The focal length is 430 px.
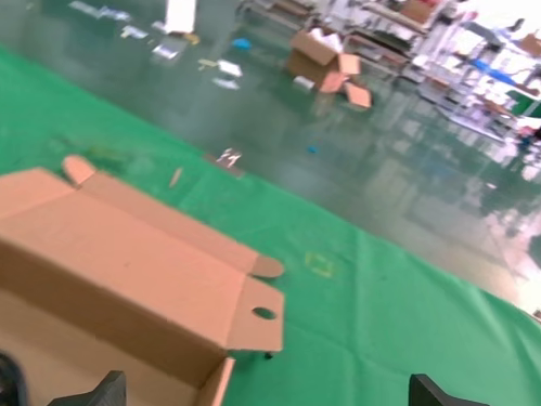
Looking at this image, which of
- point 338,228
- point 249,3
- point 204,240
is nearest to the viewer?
point 204,240

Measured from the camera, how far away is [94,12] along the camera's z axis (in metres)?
3.528

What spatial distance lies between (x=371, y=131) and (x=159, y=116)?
235.5cm

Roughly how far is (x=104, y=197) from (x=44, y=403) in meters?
0.262

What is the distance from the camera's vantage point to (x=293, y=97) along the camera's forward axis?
3956 millimetres

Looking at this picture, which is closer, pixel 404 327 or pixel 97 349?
pixel 97 349

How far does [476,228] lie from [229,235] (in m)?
3.230

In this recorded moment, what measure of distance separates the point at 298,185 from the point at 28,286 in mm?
2265

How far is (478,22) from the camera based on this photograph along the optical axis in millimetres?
6280

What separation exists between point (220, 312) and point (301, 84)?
168.45 inches

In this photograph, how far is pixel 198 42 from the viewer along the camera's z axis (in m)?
4.073

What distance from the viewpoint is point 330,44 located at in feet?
13.432

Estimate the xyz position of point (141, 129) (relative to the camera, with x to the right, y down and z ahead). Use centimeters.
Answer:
(-21.4, -12.2, 69.3)

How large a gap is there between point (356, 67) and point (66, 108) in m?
3.949

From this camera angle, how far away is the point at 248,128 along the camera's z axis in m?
2.936

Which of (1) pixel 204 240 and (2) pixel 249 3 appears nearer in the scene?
(1) pixel 204 240

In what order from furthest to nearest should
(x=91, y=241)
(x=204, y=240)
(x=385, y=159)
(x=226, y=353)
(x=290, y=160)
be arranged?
1. (x=385, y=159)
2. (x=290, y=160)
3. (x=204, y=240)
4. (x=91, y=241)
5. (x=226, y=353)

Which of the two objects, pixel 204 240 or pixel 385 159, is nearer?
pixel 204 240

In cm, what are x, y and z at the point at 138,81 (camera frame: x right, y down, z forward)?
(-87.1, -80.0, 274.6)

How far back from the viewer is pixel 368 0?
6.407 metres

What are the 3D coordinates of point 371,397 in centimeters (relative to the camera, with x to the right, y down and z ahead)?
(10.3, 20.1, 44.0)

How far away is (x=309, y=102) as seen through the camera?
4.084m

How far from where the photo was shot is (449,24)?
6.383m
